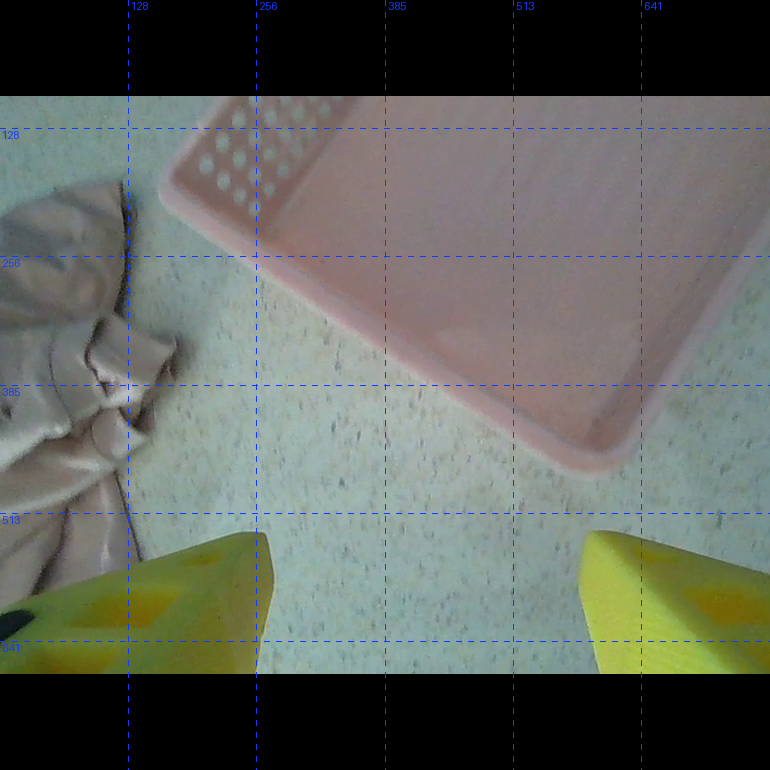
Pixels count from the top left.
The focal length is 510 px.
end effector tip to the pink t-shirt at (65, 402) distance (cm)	26.8
